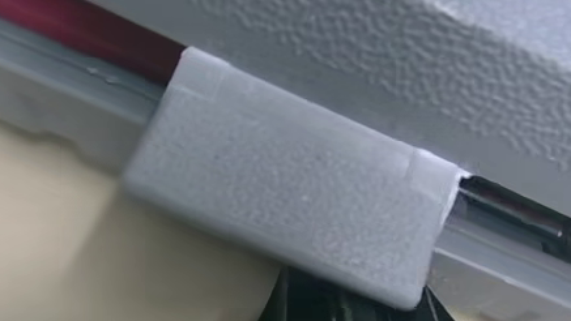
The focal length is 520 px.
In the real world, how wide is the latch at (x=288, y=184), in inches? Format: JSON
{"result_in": 0.7}
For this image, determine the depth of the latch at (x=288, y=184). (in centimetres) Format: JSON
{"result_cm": 6.0}
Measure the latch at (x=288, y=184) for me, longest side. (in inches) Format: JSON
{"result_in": 1.4}
